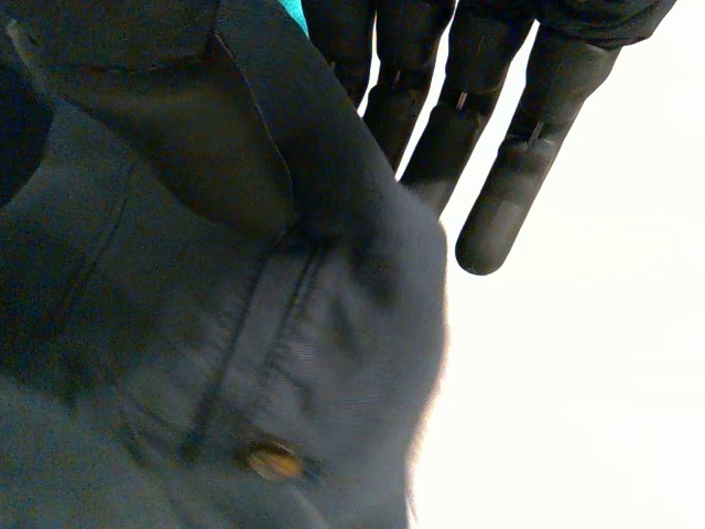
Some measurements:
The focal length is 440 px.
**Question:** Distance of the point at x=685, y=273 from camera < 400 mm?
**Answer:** no

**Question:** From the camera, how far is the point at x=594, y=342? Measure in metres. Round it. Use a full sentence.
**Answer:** The distance from the camera to the point at x=594, y=342 is 0.54 m.

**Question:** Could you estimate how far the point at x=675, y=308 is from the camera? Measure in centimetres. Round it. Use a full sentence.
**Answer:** The distance between the lens and the point at x=675, y=308 is 51 cm.

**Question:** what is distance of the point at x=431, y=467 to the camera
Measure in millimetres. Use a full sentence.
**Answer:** The point at x=431, y=467 has a depth from the camera of 567 mm.

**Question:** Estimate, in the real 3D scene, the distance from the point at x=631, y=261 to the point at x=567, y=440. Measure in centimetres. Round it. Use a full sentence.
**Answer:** From the point at x=631, y=261 to the point at x=567, y=440 it is 24 cm.

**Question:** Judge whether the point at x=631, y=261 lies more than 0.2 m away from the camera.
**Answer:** yes

